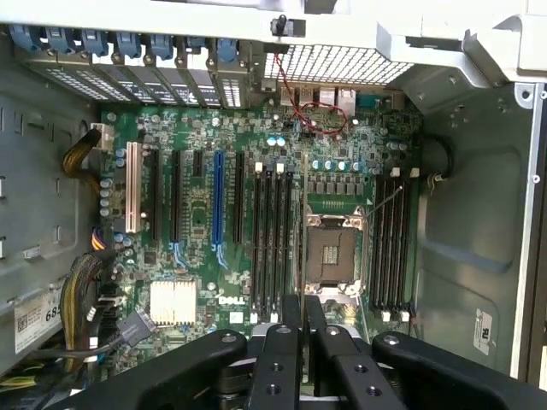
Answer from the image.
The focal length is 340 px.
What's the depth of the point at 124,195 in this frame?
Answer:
33.0 centimetres
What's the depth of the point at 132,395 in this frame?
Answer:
7.4 centimetres
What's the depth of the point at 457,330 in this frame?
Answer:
28.7 centimetres
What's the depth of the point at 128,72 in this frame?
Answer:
23.6 centimetres
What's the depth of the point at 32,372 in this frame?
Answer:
27.3 centimetres
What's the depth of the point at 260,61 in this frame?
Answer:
23.7 centimetres
